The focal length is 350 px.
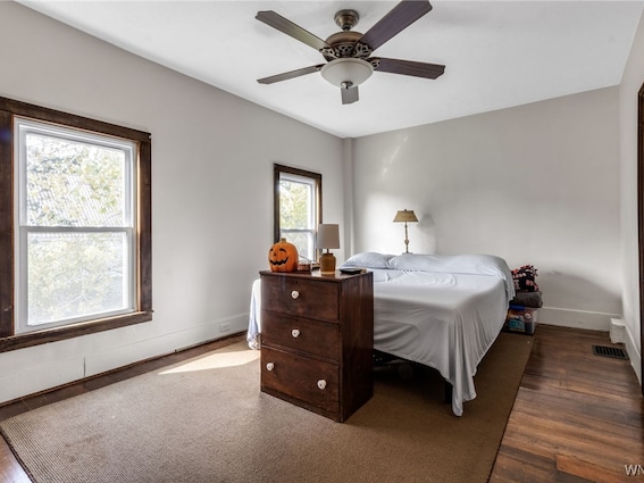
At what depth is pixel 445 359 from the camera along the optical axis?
6.97ft

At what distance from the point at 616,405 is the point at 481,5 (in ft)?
9.19

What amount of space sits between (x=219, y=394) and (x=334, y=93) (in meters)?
3.24

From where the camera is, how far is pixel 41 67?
257 centimetres

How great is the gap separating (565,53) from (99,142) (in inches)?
161

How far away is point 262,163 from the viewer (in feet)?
14.3

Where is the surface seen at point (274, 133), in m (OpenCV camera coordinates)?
(-0.61, -1.40, 4.53)

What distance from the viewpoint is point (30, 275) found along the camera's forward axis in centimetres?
254

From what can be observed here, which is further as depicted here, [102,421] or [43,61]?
[43,61]

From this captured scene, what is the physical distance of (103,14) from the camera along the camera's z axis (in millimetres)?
2542

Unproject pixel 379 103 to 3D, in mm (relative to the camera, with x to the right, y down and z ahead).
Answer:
(705, -1670, 4226)

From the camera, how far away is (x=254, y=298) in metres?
3.33

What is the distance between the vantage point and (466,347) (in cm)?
215

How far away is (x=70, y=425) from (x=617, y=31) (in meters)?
4.73

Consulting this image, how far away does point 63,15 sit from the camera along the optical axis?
258cm

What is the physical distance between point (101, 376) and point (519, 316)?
408cm

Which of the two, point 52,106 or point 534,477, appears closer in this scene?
point 534,477

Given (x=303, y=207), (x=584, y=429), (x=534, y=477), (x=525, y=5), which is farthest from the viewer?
(x=303, y=207)

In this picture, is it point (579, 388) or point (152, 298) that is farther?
point (152, 298)

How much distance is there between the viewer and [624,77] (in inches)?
133

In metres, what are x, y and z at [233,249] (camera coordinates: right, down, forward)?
(-1.00, 0.09, 3.99)

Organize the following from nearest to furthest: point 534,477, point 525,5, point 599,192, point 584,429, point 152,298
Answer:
point 534,477 → point 584,429 → point 525,5 → point 152,298 → point 599,192

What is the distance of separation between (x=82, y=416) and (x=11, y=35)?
2584 millimetres
